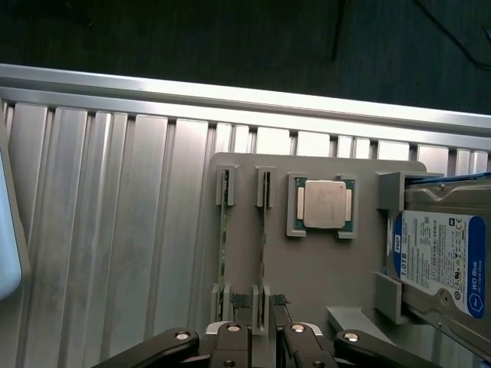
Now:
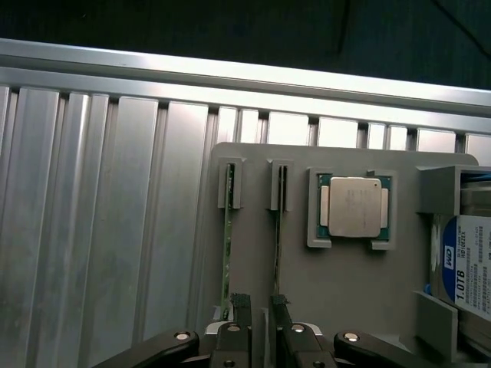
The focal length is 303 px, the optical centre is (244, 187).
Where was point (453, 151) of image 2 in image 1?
[406, 159]
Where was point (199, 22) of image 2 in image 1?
[199, 30]
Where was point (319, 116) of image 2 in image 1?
[298, 131]
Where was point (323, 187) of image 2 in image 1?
[299, 188]
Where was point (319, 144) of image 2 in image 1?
[297, 153]
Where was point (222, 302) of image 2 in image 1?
[219, 279]
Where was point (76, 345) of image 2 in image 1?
[101, 315]
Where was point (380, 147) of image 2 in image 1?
[348, 155]
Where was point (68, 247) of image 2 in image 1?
[95, 236]
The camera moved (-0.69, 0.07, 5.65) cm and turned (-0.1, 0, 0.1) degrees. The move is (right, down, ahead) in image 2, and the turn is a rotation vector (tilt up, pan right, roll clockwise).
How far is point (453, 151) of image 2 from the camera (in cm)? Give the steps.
Match in image 1: (406, 159)
Lens distortion: small
Without the rotation = (406, 159) rotated by (0.1, 0, -0.1) degrees = (406, 158)
Shift in x = 406 - 453 = -47 px
Pixels from centre = 406 - 244 = 162 px
Depth = (focal length * move right - pixels from centre * move ahead) / shift = (303 * (-0.69) - 162 * 5.65) / (-47) = (-209.07 - 915.3) / (-47) = -1124.37 / (-47) = 23.9 cm
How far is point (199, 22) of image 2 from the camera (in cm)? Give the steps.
Match in image 1: (199, 30)
Lens distortion: small
Without the rotation = (199, 30) rotated by (0.1, 0, -0.1) degrees = (199, 29)
Shift in y = 29 - 22 = 7 px, too small to triangulate
Depth by eye ~ 111.5 cm
